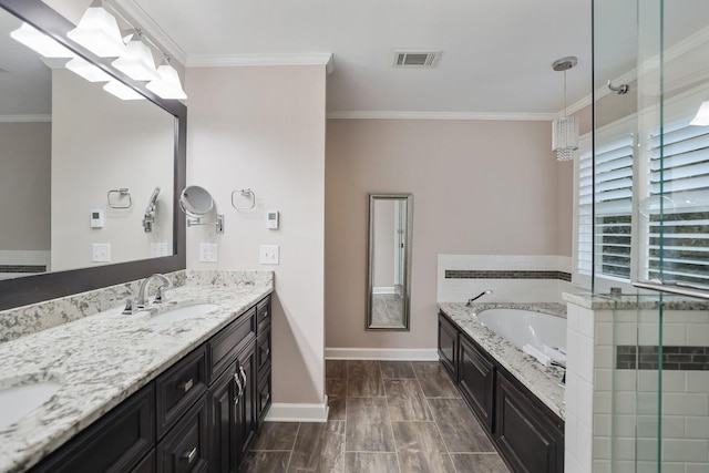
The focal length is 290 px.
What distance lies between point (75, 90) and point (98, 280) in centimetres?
90

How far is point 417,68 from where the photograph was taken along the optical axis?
2.22 m

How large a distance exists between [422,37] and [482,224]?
1.92 meters

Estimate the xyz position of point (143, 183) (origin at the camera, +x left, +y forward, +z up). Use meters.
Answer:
(1.28, 1.76, 0.32)

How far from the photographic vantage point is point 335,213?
121 inches

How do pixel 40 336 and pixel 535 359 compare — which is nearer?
pixel 40 336

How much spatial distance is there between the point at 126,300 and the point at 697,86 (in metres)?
2.70

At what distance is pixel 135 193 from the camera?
1708 millimetres

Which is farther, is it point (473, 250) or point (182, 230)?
point (473, 250)

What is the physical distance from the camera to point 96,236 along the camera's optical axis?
1.46 metres

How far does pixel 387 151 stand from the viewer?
307cm

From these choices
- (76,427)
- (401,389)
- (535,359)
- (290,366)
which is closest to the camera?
(76,427)

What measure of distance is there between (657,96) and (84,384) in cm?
213

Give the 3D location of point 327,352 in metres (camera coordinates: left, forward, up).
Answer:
(0.29, 3.07, -1.23)

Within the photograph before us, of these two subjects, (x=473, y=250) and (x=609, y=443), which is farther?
(x=473, y=250)

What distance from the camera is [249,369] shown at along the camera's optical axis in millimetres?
1677

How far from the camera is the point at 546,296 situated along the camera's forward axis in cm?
310

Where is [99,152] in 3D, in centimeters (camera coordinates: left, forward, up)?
(130, 147, 43)

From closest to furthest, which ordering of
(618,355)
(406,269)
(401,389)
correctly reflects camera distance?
(618,355)
(401,389)
(406,269)

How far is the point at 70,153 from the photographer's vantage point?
1320mm

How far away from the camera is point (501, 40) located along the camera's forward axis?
1.89 metres

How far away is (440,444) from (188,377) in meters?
1.62

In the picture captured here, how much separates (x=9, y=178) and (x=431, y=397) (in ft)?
9.18
